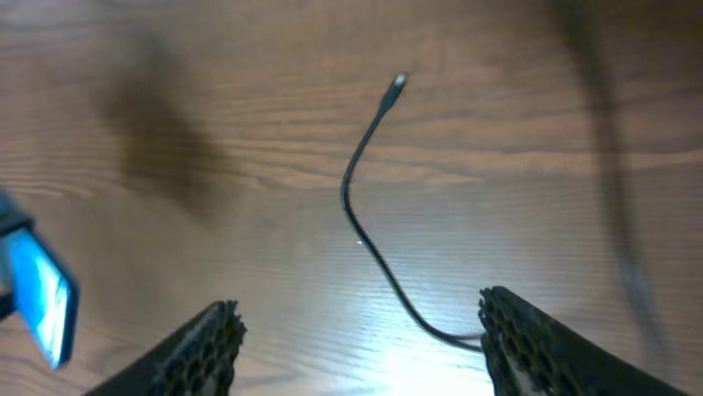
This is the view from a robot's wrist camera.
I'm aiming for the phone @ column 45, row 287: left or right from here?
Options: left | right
left
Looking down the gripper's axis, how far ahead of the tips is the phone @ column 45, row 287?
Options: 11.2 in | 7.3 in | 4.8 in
4.8 in
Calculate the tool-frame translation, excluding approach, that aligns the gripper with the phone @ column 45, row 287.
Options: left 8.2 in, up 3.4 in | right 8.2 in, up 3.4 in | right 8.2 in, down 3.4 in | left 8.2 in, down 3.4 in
left 8.2 in, down 3.4 in
